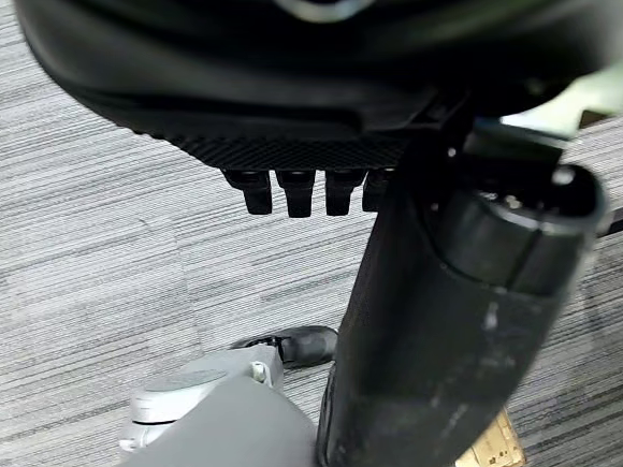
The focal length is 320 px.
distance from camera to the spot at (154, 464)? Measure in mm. That's 97 mm.
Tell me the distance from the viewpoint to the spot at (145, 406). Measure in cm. The depth is 22 cm.
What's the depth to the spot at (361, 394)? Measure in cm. It's about 7 cm away.
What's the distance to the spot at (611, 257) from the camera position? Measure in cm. The spot at (611, 257) sits about 61 cm away.
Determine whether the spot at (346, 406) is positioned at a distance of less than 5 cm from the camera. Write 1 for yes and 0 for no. 0
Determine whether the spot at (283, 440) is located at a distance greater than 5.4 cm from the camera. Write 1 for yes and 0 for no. 1
